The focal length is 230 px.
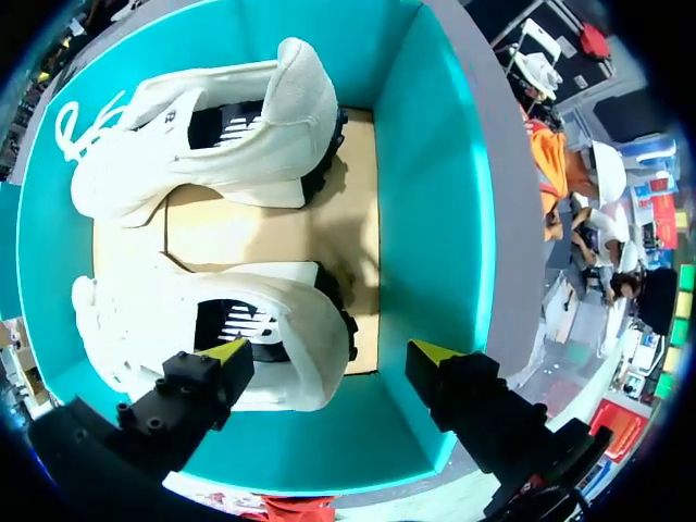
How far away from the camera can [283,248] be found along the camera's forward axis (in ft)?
0.648

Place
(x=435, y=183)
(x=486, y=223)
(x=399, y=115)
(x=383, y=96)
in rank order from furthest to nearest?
1. (x=383, y=96)
2. (x=399, y=115)
3. (x=435, y=183)
4. (x=486, y=223)

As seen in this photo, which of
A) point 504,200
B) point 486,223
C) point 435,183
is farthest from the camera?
point 504,200

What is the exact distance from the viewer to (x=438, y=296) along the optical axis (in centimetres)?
10.9

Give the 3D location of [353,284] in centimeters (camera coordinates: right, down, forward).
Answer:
(1.2, 2.2, 20.7)

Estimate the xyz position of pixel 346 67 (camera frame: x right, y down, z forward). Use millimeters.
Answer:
(5, -157, 139)

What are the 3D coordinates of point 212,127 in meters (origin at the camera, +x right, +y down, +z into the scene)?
(-0.100, -0.104, 0.139)

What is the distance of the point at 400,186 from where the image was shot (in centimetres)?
15.4

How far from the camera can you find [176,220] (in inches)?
7.17

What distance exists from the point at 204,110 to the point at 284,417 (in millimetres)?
250

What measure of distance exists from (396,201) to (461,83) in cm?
10.1

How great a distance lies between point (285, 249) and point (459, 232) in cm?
14.6

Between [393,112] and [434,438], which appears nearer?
[434,438]

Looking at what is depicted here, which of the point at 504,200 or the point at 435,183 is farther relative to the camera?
the point at 504,200

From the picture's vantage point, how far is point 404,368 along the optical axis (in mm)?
149

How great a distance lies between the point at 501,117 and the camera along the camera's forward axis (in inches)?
9.21

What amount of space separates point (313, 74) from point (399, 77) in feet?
0.296

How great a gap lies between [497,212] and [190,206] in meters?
0.343

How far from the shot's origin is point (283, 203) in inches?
7.16

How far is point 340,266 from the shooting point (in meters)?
0.205

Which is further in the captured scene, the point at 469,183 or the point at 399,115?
the point at 399,115

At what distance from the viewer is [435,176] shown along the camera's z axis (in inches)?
4.22

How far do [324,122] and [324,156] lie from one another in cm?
3.5
